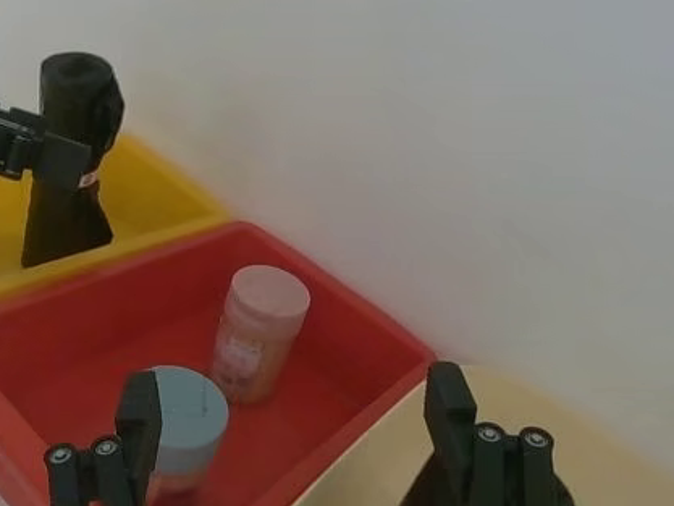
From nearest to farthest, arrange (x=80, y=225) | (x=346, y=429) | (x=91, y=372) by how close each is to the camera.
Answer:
(x=346, y=429)
(x=91, y=372)
(x=80, y=225)

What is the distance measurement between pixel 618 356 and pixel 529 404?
59mm

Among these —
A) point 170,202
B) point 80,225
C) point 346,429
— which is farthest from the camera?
point 170,202

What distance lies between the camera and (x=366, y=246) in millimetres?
446

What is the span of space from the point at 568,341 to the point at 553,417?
0.047 metres

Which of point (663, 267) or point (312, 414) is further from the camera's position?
point (312, 414)

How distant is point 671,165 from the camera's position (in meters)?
0.337

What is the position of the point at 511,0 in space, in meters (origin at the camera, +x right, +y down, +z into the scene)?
(0.093, -0.136, 0.351)

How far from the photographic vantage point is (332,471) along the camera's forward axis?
0.295 m

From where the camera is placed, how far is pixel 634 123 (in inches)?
13.37

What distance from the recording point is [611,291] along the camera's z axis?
0.372 meters

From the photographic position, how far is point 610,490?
39.1 cm

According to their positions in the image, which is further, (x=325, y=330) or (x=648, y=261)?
(x=325, y=330)

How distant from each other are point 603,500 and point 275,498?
0.222 metres

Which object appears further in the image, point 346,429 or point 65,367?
point 65,367

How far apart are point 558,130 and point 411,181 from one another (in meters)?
0.094

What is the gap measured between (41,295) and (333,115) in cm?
21.8

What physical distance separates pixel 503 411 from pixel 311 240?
0.569 ft

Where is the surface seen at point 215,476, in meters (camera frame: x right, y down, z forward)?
(-0.069, 0.128, 0.358)

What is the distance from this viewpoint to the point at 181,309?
1.464ft

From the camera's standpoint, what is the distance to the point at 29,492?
248 millimetres

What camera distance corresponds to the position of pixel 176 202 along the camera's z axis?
1.586ft

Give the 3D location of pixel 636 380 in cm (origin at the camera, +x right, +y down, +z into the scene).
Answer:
(16.9, 7.3, 38.0)
